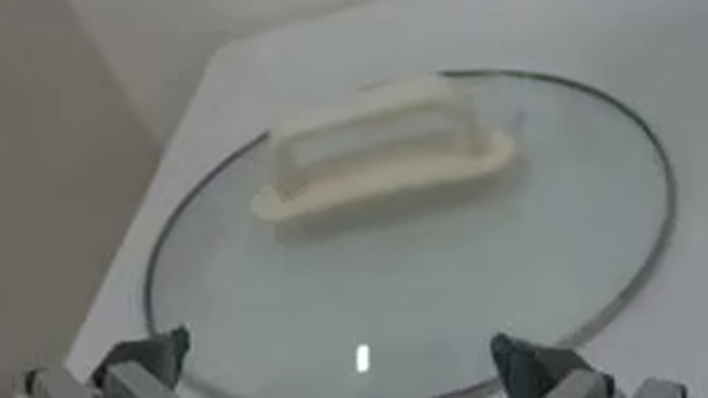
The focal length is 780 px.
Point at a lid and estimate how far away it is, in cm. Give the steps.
Location: (343, 312)
Endpoints: (184, 326), (669, 165)
Apparent size = sqrt((669 - 184)^2 + (326 - 165)^2) = 511 px
Actual size ≈ 25.1 cm
Distance from the camera = focal length * actual size / apparent size = 780 * 25.1 / 511 = 38.3 cm
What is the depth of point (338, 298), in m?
0.370
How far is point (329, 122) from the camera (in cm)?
39.3
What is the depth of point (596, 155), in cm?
39.6
